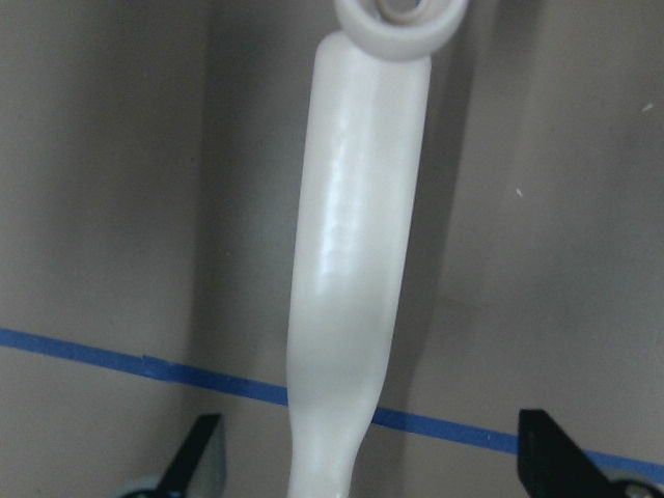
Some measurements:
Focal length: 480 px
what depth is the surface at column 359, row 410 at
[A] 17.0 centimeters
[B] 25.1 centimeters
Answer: A
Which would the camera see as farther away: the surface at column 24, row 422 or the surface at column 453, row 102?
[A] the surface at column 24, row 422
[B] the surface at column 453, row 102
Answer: A
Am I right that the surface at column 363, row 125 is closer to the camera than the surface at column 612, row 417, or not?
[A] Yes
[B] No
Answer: A
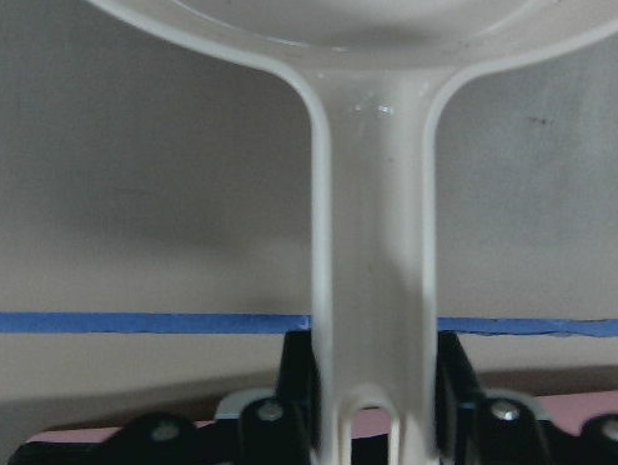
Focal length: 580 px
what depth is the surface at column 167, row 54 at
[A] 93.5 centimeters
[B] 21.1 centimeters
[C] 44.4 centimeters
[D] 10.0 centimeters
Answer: B
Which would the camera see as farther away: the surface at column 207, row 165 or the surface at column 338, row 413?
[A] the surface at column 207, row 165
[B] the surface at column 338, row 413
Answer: A
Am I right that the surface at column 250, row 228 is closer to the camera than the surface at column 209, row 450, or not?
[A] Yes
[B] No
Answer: B
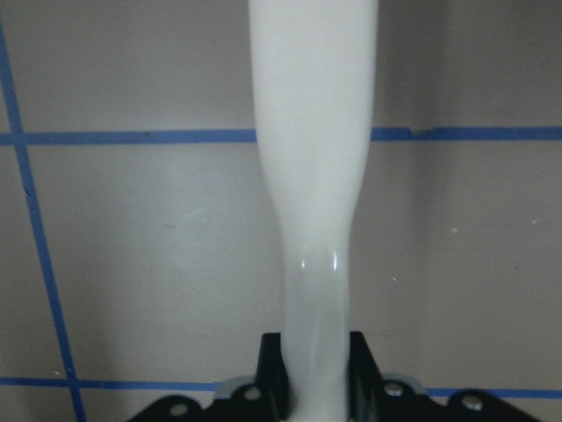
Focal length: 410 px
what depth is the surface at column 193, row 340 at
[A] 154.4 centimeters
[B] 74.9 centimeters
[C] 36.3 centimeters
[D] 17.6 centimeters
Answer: C
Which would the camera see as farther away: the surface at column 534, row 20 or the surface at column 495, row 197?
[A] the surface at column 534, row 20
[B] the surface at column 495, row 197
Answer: B
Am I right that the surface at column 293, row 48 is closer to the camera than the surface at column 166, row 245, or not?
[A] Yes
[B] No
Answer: A
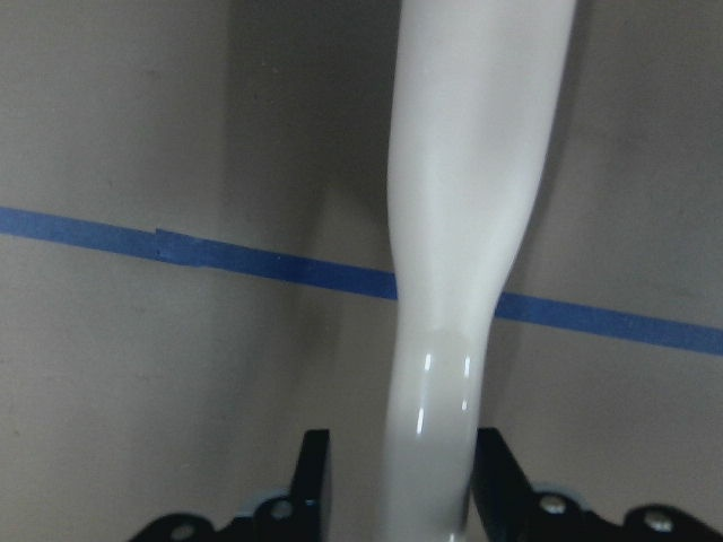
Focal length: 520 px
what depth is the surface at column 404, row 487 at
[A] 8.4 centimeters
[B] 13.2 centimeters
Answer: B
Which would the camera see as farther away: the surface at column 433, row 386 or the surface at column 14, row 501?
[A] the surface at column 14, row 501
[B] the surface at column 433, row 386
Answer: A
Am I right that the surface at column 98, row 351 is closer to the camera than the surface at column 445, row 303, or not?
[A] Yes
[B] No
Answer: B
